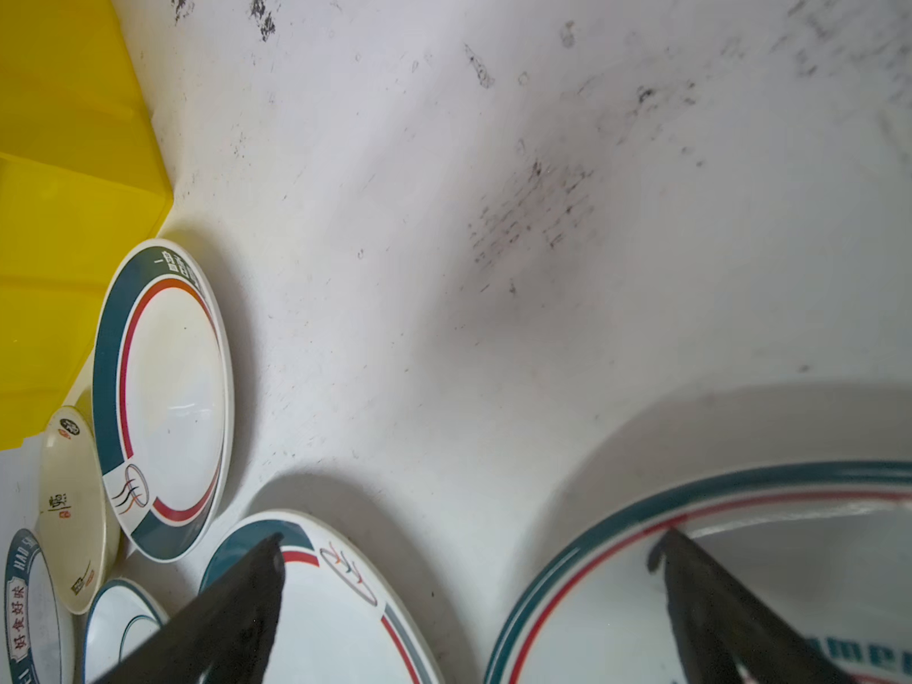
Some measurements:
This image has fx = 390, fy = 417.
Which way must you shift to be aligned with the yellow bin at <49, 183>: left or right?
Left.
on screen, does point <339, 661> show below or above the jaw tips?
Below.
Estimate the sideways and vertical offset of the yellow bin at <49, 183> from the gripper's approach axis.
Left: 22.4 cm, up: 6.4 cm.
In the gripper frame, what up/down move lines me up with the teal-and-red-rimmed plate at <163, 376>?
Down: 5.0 cm.
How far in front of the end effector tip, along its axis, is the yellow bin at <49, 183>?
15.7 cm.
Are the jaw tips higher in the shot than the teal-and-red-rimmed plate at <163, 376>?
No.
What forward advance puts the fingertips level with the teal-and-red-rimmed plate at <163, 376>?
15.8 cm.
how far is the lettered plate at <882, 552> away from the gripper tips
9.5 cm.
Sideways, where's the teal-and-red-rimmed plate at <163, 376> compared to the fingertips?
Left: 20.5 cm.
